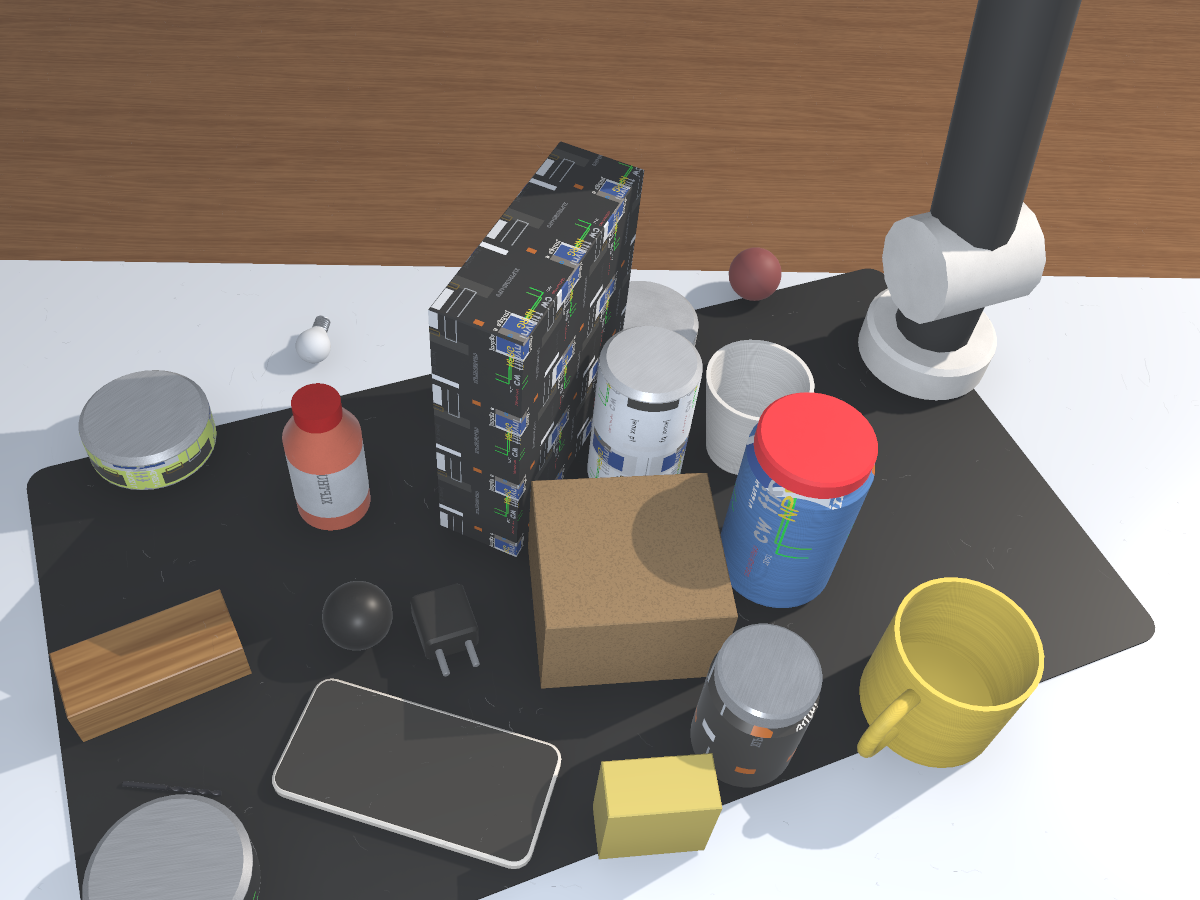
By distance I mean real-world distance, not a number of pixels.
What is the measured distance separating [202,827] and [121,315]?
0.437m

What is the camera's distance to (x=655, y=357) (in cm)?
72.1

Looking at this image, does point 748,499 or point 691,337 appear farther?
point 691,337

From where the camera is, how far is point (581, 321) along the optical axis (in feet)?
2.280

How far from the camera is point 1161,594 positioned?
789 millimetres

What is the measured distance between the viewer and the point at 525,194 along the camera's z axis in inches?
26.66

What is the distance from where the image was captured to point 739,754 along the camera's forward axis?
63.9 cm

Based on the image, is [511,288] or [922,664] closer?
[511,288]

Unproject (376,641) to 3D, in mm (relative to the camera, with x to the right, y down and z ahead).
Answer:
(-137, 117, 697)

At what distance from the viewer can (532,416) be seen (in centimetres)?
67.0

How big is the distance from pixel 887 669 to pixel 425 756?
27.7 cm

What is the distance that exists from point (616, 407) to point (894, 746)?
270 millimetres

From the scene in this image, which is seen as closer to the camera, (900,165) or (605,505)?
(605,505)

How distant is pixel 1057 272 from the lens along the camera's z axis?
2.124 metres

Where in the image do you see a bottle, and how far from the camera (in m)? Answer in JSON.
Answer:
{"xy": [326, 459], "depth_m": 0.709}

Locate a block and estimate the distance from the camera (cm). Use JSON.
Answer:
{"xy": [148, 665], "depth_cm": 66.0}

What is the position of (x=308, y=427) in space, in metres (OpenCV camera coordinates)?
(-0.179, -0.014, 0.696)

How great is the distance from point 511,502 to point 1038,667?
0.328 metres

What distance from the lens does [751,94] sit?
7.877 feet
